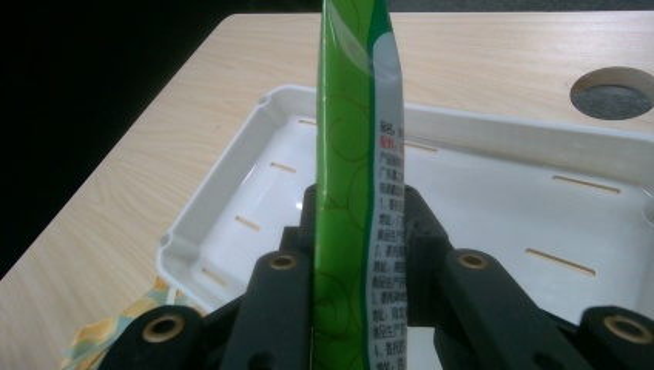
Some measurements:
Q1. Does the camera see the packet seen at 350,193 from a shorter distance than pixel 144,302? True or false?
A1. True.

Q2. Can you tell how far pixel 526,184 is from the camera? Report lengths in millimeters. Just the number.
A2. 227

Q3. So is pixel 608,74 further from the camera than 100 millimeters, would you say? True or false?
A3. True.

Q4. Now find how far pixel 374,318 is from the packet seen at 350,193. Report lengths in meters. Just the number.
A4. 0.027

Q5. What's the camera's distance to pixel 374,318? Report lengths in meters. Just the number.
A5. 0.070

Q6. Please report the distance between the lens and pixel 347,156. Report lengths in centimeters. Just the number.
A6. 7.1

